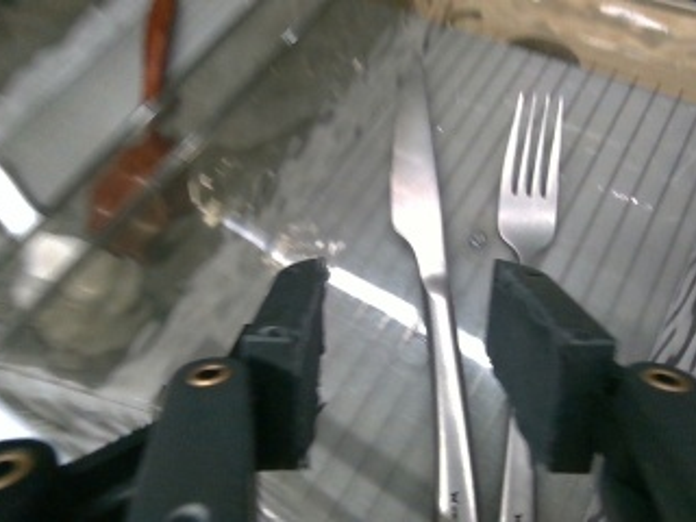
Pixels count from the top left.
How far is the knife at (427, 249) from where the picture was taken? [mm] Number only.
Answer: 193
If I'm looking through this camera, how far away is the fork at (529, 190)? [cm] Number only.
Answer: 20.2
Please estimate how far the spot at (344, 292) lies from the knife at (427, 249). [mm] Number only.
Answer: 38
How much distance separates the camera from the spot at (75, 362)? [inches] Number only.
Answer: 7.1
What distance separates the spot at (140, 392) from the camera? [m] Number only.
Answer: 0.186
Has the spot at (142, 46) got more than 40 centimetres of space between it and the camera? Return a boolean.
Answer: False
